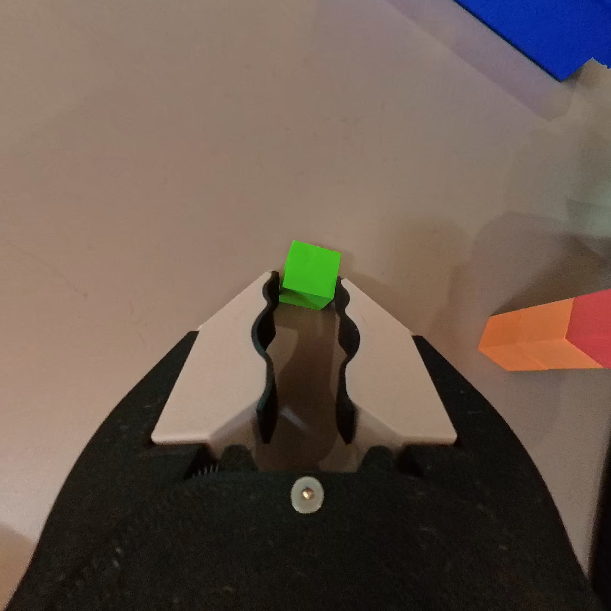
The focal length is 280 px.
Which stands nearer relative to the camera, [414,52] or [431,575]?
[431,575]

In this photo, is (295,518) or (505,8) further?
(505,8)

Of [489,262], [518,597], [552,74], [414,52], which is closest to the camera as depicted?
[518,597]

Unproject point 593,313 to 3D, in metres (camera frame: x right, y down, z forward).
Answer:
(0.129, 0.003, 0.122)

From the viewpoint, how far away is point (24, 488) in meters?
0.111

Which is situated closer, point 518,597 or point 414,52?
point 518,597

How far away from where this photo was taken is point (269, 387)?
7.6 centimetres

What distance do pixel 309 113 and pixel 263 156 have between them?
50mm

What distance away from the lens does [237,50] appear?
18.6 centimetres

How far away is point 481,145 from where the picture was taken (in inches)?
8.70

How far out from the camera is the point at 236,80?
0.180 metres

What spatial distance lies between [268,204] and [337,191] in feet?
0.152

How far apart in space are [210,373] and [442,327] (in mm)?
146

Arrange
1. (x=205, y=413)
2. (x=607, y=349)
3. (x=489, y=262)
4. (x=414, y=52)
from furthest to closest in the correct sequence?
(x=414, y=52) → (x=489, y=262) → (x=607, y=349) → (x=205, y=413)

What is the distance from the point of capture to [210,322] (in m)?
0.100

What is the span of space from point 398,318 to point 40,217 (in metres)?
0.192

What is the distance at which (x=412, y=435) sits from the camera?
0.063 metres

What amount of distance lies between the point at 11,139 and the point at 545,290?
334 millimetres

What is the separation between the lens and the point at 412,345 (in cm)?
8.9

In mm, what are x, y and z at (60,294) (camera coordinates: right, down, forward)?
(-111, -5, 130)

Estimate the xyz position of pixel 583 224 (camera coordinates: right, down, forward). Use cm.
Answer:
(23.3, -6.8, 22.7)

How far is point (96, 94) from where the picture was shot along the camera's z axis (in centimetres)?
15.6

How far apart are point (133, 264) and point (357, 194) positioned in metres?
0.137
